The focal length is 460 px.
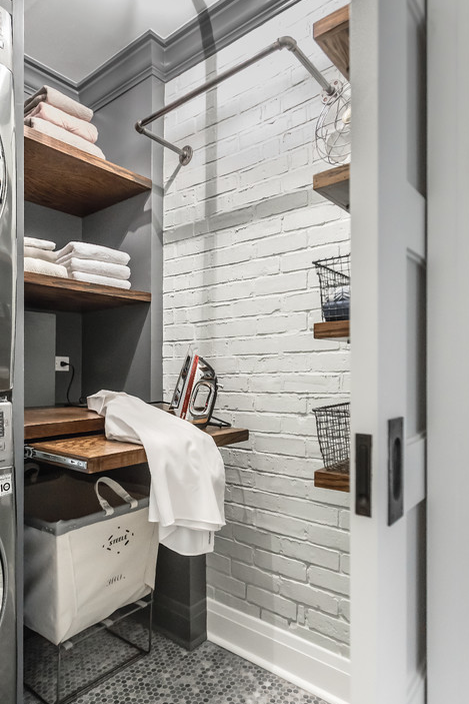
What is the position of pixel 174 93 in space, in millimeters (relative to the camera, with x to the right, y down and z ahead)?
(-269, -1139, 2035)

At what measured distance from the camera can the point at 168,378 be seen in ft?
6.61

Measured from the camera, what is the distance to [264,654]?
164cm

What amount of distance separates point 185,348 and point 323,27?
1211 millimetres

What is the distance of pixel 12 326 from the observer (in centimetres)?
113

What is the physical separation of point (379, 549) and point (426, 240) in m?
0.38

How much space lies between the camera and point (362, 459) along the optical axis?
0.48 m

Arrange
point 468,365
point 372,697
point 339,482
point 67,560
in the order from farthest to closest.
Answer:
1. point 67,560
2. point 339,482
3. point 468,365
4. point 372,697

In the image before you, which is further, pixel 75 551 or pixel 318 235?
pixel 318 235

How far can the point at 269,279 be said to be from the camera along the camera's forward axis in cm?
171

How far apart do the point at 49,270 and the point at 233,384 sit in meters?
0.80

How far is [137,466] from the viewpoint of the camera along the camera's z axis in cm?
186

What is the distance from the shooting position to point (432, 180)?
60cm

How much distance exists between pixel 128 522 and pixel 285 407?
0.67m

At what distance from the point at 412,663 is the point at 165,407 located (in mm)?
1424

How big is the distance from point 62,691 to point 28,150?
182cm

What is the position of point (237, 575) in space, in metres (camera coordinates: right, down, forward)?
(0.01, 0.86, 1.76)

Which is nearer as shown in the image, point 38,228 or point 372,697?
point 372,697

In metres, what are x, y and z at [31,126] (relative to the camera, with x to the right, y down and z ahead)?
(-0.73, -0.80, 1.61)

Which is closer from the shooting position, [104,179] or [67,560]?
[67,560]

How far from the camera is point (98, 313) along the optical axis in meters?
2.20

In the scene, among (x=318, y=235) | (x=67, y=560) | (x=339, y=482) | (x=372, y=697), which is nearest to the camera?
(x=372, y=697)

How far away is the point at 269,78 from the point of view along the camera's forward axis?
5.67 ft
